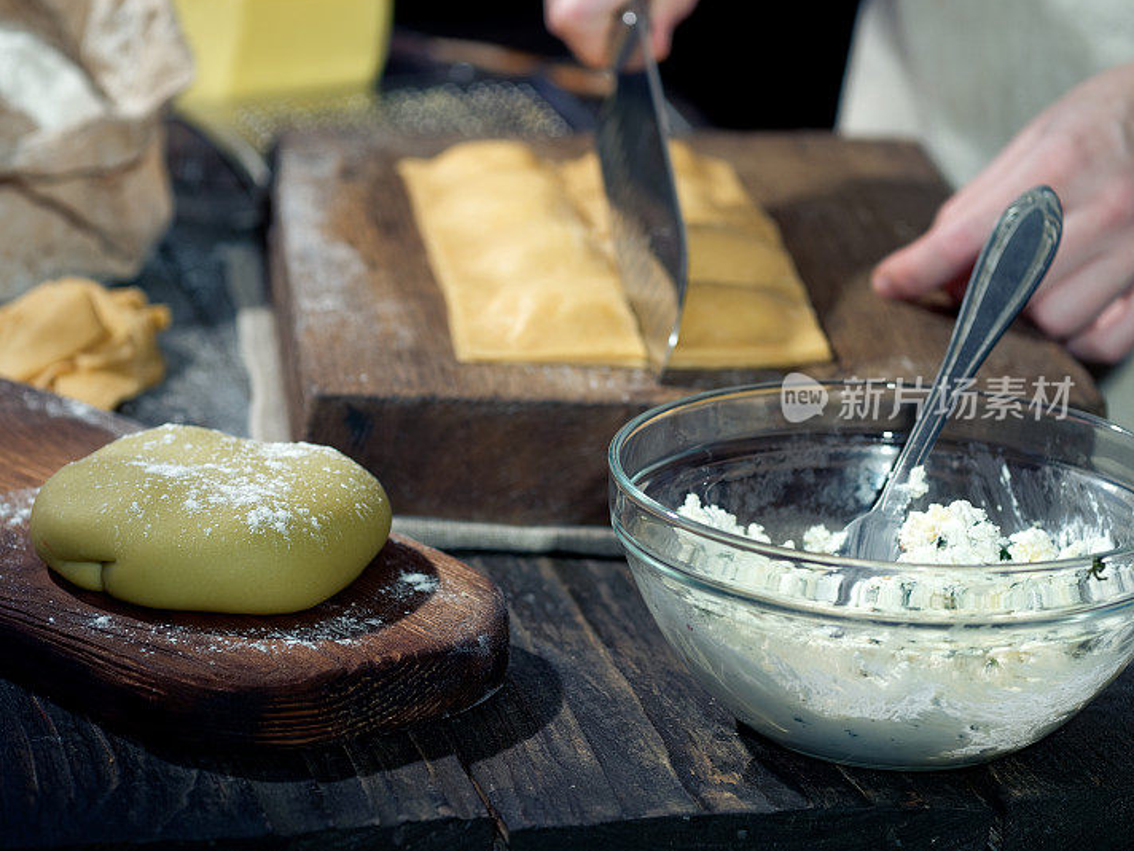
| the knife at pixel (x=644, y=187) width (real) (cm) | 3.1 |
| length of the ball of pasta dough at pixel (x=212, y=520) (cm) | 13.0 |
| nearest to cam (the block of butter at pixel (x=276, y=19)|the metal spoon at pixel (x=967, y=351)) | metal spoon |
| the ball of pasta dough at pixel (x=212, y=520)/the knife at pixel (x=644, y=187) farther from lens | knife |
